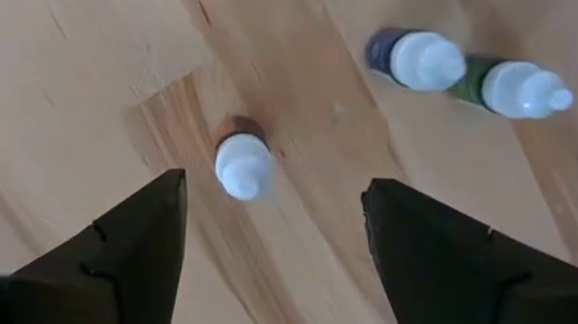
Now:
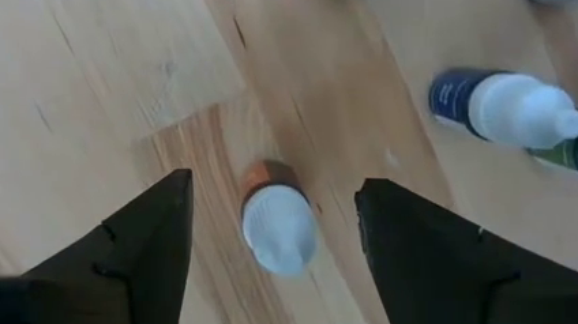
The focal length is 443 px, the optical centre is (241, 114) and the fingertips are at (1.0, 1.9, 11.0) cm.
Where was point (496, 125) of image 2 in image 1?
[408, 75]
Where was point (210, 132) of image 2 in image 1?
[187, 96]
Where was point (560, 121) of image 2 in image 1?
[447, 68]
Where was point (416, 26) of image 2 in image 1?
out of view
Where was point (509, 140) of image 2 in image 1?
[419, 86]
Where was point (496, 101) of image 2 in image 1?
[406, 55]
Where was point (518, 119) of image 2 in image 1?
[420, 68]
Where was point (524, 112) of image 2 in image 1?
[423, 63]
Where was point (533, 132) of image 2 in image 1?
[432, 78]
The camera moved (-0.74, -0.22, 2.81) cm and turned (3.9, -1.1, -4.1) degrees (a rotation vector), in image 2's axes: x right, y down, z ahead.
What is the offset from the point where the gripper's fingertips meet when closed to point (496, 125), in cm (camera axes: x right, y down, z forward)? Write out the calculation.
Match in image 1: (408, 75)
Lens distortion: small
With the camera's turn undone = (408, 75) rotated by (-3.9, 1.1, 4.1) degrees = (419, 117)
Shift in x = 419 - 496 = -77 px
Pixels from centre = 419 - 241 = 178 px
Depth = (focal length * move right - pixels from centre * move ahead) / shift = (443 * (-0.74) - 178 * 2.81) / (-77) = (-327.82 - 500.18) / (-77) = -828 / (-77) = 10.8 cm
Right of the camera = (x - centre x) * depth / focal length = (496 - 241) * 10.8 / 443 = 6.2 cm
Down from the camera = (y - centre y) * depth / focal length = (125 - 114) * 10.8 / 443 = 0.3 cm
From the fingertips = (right, down, depth) - fingertips = (6.2, 0.3, 10.8) - (1.0, 1.9, 11.0) = (5.2, -1.6, -0.2) cm
Between the fingers? no
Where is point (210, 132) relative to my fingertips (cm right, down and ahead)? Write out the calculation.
Match in image 1: (187, 96)
Lens distortion: small
With the camera's turn undone = (187, 96) rotated by (-3.9, 1.1, 4.1) degrees = (196, 123)
Shift in x = 196 - 210 = -14 px
Pixels from centre = 196 - 241 = -45 px
Depth = (focal length * move right - pixels from centre * move ahead) / shift = (443 * (-0.74) - (-45) * 2.81) / (-14) = (-327.82 - (-126.45)) / (-14) = -201.37 / (-14) = 14.4 cm
Right of the camera = (x - centre x) * depth / focal length = (210 - 241) * 14.4 / 443 = -1.0 cm
Down from the camera = (y - centre y) * depth / focal length = (132 - 114) * 14.4 / 443 = 0.6 cm
From the fingertips = (right, down, depth) - fingertips = (-1.0, 0.6, 14.4) - (1.0, 1.9, 11.0) = (-2.0, -1.3, 3.4) cm
Between the fingers? no
